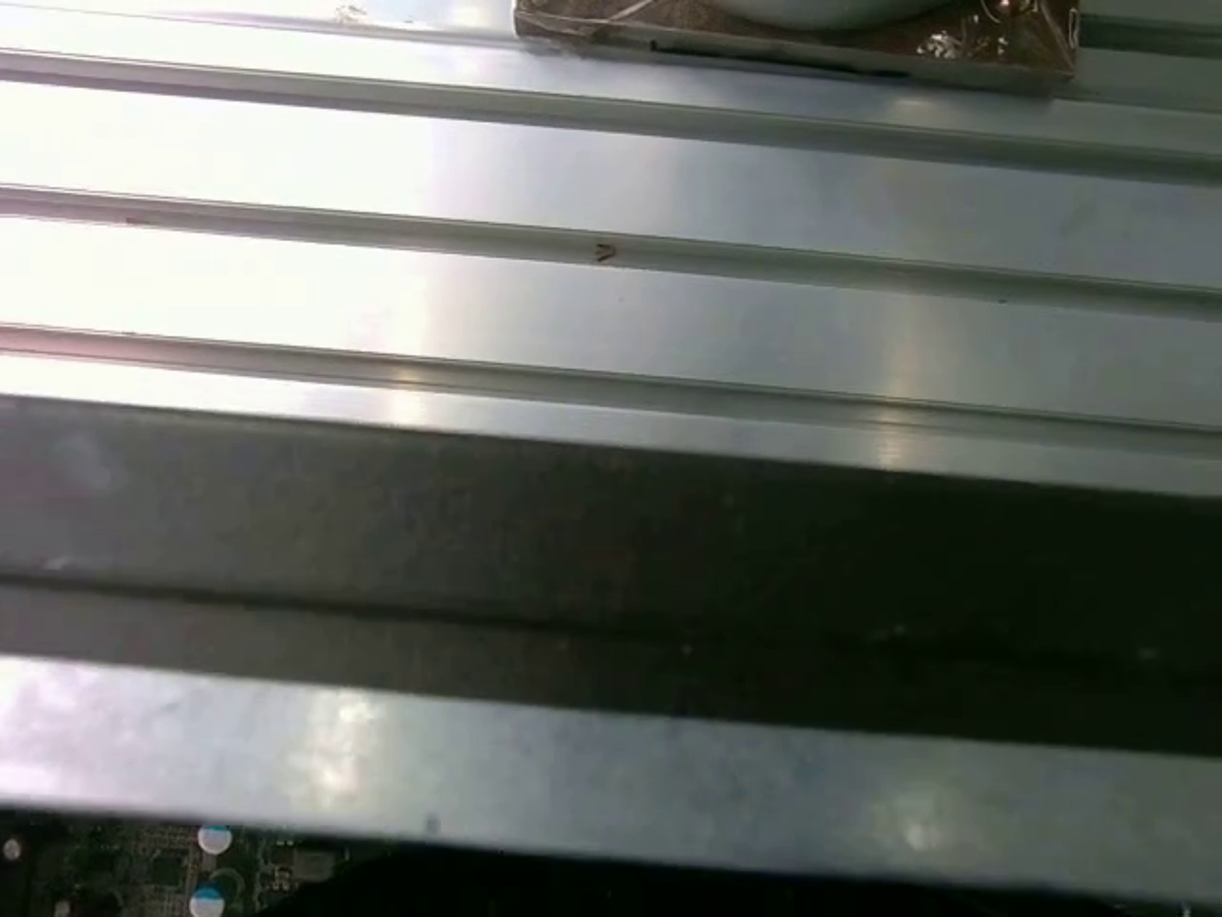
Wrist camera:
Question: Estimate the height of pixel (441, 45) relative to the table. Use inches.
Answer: 0.0

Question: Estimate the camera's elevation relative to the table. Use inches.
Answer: 8.2

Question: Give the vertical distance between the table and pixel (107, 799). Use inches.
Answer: 1.0

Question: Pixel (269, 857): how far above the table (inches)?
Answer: 0.9

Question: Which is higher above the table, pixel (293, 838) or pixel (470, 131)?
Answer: pixel (293, 838)

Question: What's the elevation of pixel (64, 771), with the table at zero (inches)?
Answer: 1.0

